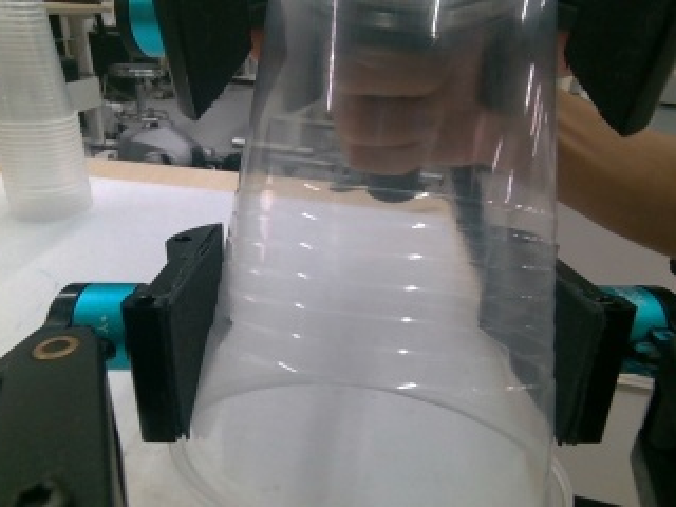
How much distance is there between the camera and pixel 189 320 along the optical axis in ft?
0.270

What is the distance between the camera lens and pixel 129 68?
2678mm

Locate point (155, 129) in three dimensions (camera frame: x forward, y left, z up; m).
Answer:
(2.012, 0.819, 0.554)

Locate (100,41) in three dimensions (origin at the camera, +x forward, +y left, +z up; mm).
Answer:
(2536, 1356, 1213)

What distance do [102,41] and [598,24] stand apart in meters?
3.049

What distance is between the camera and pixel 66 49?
2.382 meters

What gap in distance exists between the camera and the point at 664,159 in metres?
0.308

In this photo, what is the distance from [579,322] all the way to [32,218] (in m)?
0.446

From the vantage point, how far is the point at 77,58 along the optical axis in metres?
2.394

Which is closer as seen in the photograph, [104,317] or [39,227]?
[104,317]

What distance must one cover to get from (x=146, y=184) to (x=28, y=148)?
137 mm

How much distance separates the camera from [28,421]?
54mm

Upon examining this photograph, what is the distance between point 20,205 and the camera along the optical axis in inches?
15.38

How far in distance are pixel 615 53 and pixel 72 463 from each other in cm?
11.1

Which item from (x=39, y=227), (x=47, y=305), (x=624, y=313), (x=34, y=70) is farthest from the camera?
(x=39, y=227)

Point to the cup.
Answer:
(396,277)

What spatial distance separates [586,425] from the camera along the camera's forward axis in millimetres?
82

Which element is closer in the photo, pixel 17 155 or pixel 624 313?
pixel 624 313
